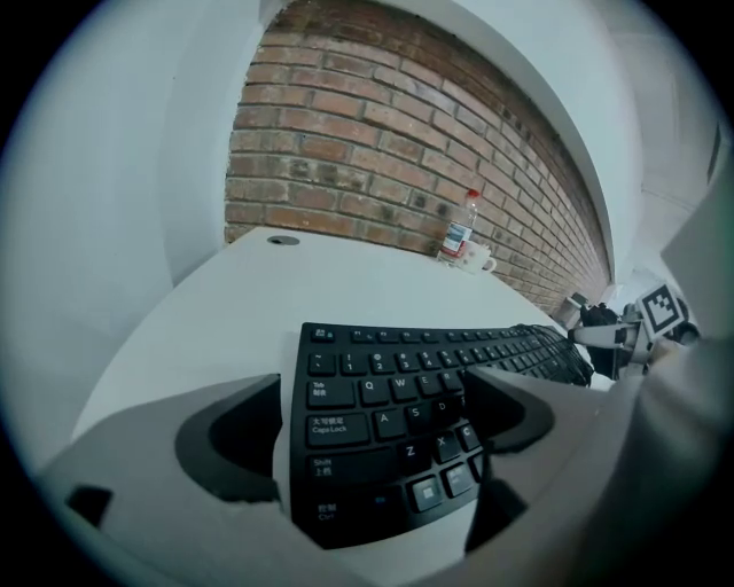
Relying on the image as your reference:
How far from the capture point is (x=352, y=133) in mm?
316

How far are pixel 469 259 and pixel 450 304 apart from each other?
28.4cm

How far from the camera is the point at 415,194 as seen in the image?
1.386 ft

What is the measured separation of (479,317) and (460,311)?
4.1cm

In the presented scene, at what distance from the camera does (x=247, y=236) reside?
30.8 cm

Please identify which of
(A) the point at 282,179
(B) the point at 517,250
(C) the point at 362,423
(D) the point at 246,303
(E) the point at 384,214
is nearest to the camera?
(C) the point at 362,423

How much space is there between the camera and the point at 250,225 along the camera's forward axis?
37.1cm

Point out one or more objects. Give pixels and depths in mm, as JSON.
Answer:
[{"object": "keyboard", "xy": [390, 384], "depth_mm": 106}]

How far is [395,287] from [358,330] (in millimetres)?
171

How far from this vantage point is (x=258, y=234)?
33.3 cm

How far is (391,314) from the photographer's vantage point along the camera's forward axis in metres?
0.213

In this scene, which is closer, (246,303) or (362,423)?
(362,423)

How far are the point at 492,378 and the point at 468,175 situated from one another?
0.572 metres

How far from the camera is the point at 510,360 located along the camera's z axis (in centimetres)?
12.4

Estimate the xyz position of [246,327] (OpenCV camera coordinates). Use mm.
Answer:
(-114, 32, 137)

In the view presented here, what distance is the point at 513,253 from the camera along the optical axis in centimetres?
61.2

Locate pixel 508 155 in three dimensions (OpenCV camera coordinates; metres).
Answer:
(0.457, -0.456, 0.391)

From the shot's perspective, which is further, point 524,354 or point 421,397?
point 524,354
